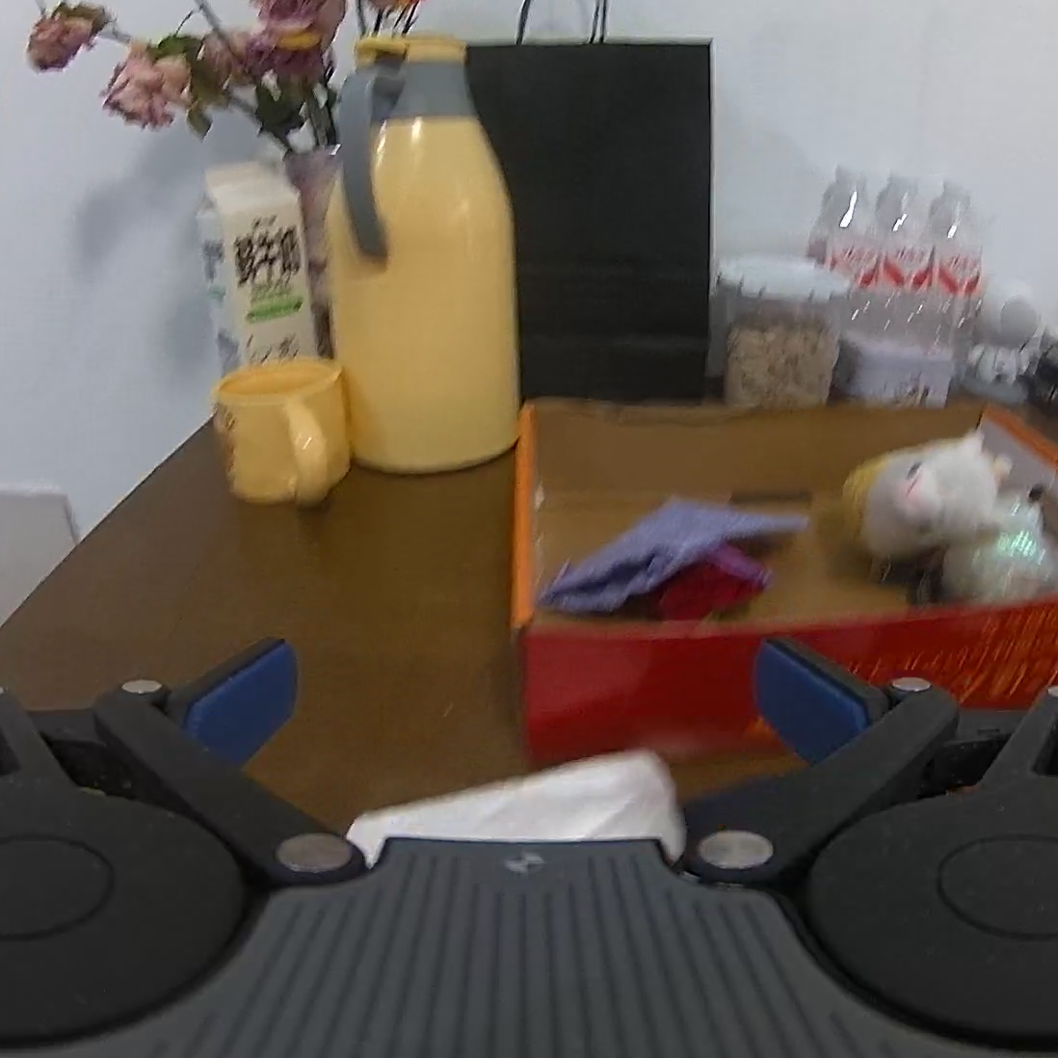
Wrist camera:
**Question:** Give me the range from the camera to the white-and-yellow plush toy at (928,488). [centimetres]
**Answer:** Approximately 30.1 cm.

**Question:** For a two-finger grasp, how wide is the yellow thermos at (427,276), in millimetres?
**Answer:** About 133 mm across.

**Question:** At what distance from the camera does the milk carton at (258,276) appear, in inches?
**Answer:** Approximately 21.5 in.

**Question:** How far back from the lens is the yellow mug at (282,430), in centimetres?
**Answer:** That's 45.0 cm.

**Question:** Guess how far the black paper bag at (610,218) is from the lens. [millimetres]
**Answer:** 580 mm.

